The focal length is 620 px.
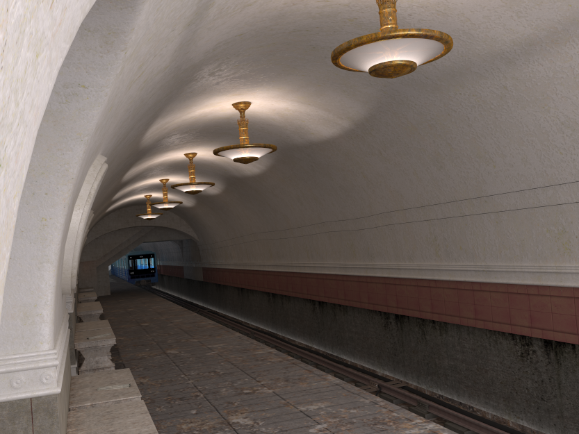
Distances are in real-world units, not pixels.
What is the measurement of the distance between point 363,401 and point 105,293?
2498 centimetres

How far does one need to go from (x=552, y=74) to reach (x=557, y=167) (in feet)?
4.12

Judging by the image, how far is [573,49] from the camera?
18.6ft

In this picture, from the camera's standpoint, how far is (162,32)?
3.87m

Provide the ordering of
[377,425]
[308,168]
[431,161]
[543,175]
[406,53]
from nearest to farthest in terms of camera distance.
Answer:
[406,53] → [377,425] → [543,175] → [431,161] → [308,168]

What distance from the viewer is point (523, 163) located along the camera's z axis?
738 centimetres

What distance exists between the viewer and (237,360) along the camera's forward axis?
31.4 ft

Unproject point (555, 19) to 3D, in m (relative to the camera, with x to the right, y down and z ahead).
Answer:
(2.39, -1.77, 5.49)

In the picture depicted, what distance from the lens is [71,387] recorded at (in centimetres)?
613

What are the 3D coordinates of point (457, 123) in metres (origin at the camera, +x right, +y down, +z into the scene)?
(2.16, -1.20, 7.89)

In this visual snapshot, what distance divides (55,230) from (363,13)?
12.9 feet

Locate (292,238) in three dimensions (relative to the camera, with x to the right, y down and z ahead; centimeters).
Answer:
(9, 57, 1636)

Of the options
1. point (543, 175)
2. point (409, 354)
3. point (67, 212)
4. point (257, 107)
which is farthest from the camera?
point (409, 354)

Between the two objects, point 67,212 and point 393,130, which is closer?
point 67,212

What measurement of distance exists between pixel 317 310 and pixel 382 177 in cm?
590

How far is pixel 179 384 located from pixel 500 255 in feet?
15.3

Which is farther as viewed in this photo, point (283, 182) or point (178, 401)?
point (283, 182)

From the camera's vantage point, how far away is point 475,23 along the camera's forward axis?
6.02m

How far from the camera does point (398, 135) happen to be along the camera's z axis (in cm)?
915

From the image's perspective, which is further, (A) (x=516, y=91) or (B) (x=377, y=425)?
(A) (x=516, y=91)

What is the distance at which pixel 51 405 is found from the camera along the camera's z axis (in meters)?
3.67

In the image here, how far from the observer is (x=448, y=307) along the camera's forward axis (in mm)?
9685

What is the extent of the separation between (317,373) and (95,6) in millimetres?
6307
